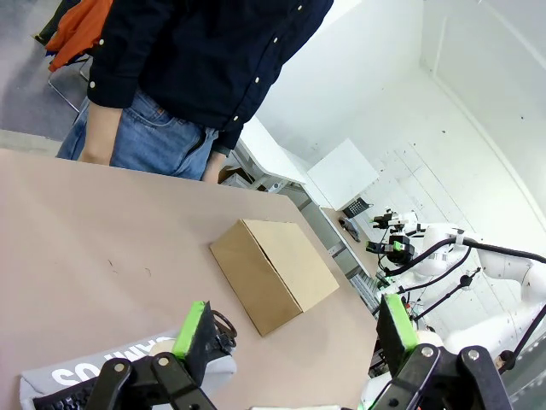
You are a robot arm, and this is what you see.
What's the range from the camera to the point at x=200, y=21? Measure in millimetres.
462
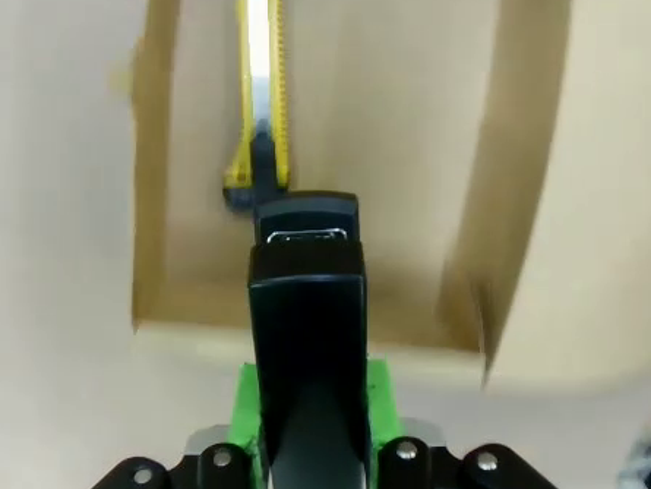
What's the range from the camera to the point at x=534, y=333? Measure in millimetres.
252
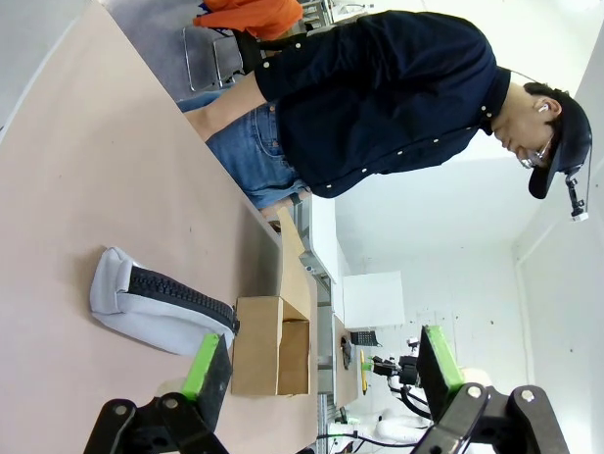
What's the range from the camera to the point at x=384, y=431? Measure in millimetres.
1812
